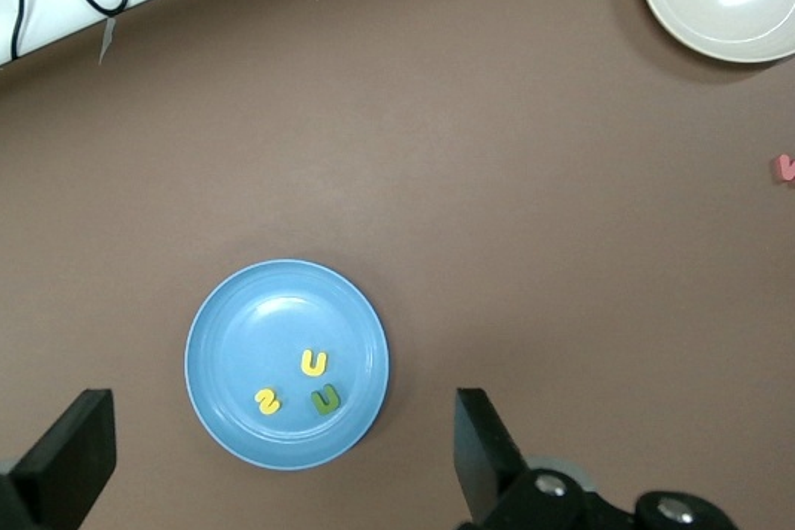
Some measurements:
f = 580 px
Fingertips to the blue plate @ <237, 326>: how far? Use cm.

My estimate: 42.9 cm.

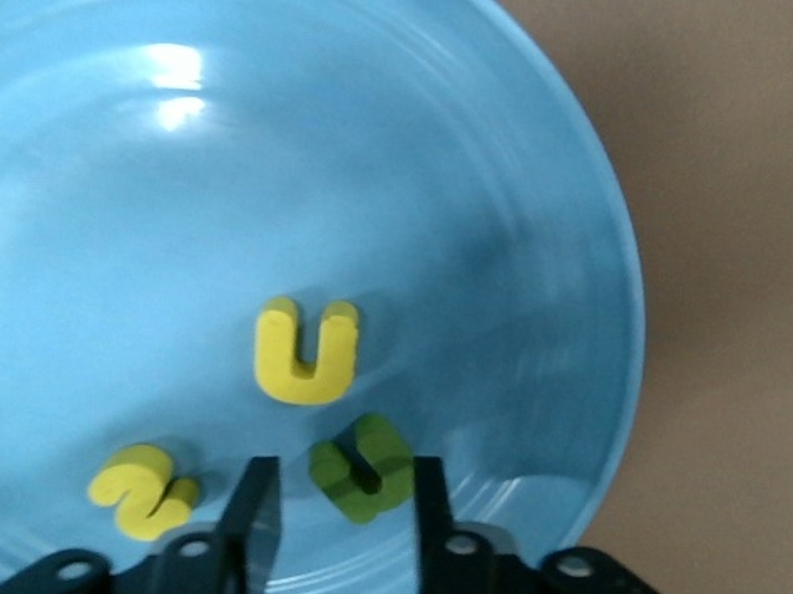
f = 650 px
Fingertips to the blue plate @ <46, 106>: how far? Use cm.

My estimate: 11.5 cm.

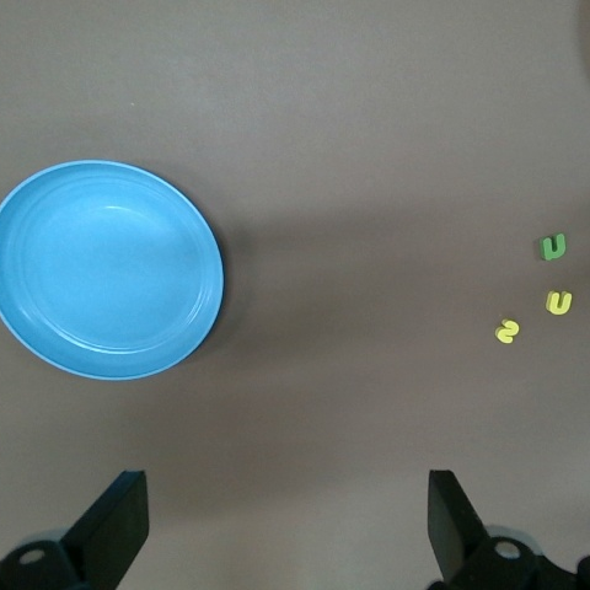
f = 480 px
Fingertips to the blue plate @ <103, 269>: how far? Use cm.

My estimate: 33.6 cm.

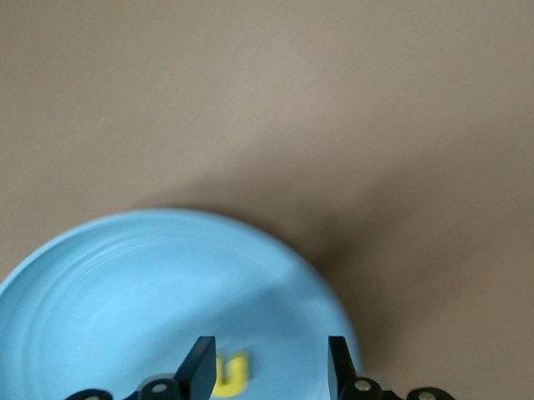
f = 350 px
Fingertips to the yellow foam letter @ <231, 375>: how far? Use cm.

My estimate: 5.0 cm.

